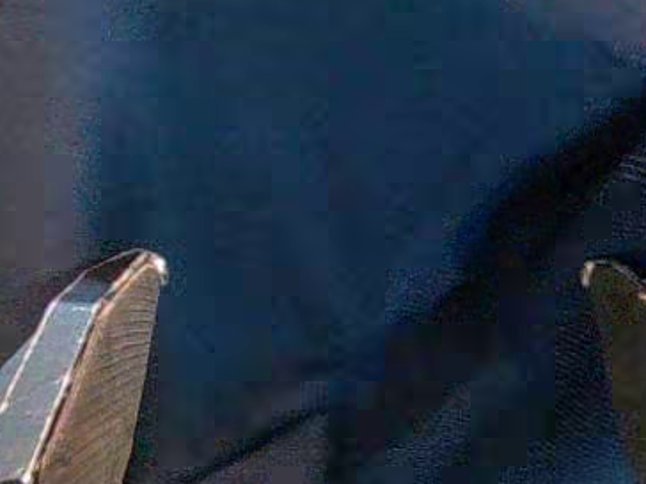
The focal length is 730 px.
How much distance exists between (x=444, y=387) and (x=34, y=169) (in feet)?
0.264

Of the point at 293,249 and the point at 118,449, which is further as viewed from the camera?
the point at 293,249

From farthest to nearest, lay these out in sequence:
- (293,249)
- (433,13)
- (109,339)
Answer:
1. (293,249)
2. (433,13)
3. (109,339)

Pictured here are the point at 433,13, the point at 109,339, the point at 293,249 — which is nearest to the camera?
the point at 109,339

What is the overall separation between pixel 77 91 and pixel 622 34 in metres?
0.087

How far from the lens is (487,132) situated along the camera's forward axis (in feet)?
0.368

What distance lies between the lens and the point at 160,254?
12.7 cm

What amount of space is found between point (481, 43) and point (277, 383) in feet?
0.248

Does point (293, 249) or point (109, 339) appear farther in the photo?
point (293, 249)

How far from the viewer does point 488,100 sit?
110 mm

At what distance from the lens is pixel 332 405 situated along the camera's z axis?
0.470ft

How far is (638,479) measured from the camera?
0.093 metres

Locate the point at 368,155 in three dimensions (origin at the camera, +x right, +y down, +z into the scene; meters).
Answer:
(0.008, -0.015, 0.122)

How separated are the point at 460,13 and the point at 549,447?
71 mm

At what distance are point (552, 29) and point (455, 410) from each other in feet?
0.223

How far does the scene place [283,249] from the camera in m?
0.133

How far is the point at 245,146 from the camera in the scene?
12.5cm

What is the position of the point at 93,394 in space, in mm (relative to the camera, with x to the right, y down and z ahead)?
(-26, 17, 82)

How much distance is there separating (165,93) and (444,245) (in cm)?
5.4

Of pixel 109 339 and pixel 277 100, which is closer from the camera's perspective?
pixel 109 339

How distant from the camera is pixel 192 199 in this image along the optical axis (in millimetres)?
127

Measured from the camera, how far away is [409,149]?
0.391 ft

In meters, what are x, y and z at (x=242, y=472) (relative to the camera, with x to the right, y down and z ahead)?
(-0.016, 0.046, 0.149)
